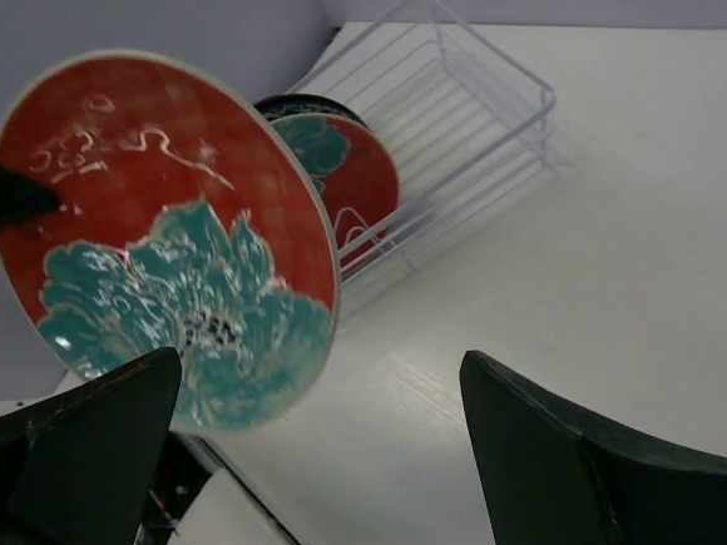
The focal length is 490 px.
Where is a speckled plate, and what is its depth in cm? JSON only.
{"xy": [188, 241], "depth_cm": 26.8}
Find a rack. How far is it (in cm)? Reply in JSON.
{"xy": [458, 113], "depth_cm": 66.1}
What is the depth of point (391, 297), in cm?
58.5
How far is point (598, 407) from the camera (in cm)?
42.6
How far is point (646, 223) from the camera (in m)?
0.473
